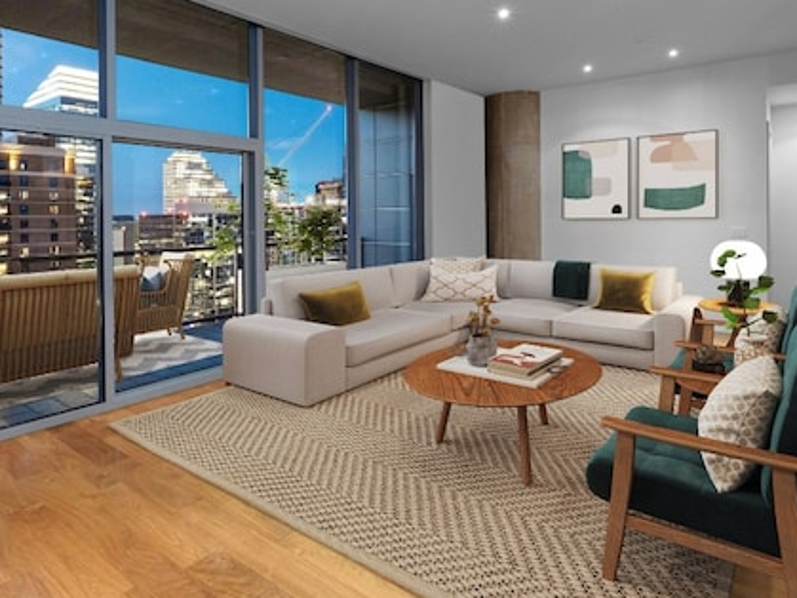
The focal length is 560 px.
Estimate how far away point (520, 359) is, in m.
2.893
